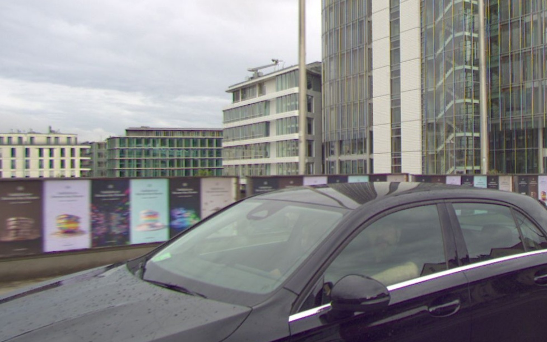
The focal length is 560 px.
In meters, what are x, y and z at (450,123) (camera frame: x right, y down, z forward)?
(22.02, -5.60, 66.02)

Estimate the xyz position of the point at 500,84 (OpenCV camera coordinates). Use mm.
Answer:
(26732, -9804, 61743)

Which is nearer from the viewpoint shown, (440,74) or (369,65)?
(440,74)

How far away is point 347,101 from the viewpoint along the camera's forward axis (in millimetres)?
78617

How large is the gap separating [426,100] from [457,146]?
746 centimetres

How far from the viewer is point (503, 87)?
6206 centimetres

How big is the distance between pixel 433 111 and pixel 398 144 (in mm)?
7086

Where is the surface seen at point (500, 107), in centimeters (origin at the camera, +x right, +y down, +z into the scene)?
(2678, -717, 6186)

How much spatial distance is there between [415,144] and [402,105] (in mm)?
5322

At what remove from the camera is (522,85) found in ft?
194

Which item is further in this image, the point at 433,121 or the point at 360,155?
the point at 360,155

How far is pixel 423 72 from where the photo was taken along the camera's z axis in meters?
65.7

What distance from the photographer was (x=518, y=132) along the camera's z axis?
6098 cm

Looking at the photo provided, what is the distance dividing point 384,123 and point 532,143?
19.2m

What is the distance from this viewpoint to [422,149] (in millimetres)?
65472

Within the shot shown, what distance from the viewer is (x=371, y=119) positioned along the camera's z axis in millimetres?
74638

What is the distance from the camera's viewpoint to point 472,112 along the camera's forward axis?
59313 mm

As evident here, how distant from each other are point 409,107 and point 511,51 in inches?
534

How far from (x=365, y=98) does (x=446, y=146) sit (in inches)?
617

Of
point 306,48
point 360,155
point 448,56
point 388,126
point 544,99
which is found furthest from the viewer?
point 360,155

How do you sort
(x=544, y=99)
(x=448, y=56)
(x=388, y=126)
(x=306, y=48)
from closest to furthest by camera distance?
1. (x=306, y=48)
2. (x=544, y=99)
3. (x=448, y=56)
4. (x=388, y=126)

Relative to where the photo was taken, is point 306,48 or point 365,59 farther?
point 365,59

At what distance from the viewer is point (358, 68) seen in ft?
249
